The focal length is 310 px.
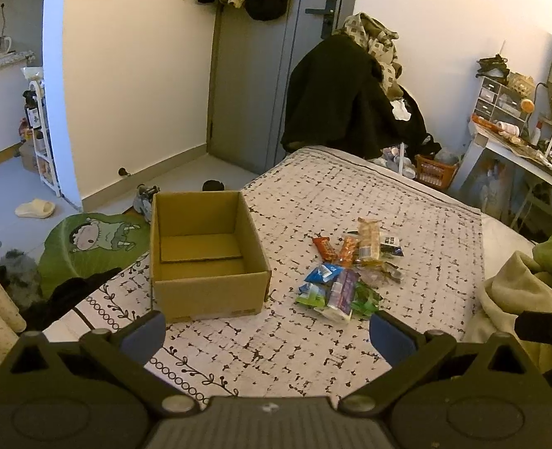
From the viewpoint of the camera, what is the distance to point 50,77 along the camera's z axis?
3.159ft

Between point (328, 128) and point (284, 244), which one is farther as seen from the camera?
point (328, 128)

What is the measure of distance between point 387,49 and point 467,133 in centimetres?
50.9

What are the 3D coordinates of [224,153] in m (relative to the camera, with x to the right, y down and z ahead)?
(-0.324, -0.449, 1.893)

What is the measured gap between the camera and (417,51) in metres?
1.07

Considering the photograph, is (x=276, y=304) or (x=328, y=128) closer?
(x=276, y=304)

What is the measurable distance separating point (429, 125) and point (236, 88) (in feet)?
3.46

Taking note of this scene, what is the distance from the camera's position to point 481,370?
60 millimetres

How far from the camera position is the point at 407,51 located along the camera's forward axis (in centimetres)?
109.5

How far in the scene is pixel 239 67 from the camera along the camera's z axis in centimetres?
156.7

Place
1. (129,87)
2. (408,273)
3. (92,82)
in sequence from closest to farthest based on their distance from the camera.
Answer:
1. (408,273)
2. (92,82)
3. (129,87)

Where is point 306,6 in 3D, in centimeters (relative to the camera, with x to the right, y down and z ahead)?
(15.0, -105.1, 121.5)

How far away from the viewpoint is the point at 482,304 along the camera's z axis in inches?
16.63

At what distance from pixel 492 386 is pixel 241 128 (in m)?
1.82

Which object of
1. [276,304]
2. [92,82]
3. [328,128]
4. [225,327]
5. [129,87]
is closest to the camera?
[225,327]

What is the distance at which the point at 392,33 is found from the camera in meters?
0.92

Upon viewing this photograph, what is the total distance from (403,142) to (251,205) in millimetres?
683

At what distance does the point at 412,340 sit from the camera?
0.09 m

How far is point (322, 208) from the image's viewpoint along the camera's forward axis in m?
0.70

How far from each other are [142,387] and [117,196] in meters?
1.56

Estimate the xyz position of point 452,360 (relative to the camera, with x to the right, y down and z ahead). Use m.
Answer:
(0.053, 0.040, 0.075)

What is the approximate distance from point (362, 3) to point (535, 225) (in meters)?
1.21

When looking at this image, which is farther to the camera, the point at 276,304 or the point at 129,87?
the point at 129,87
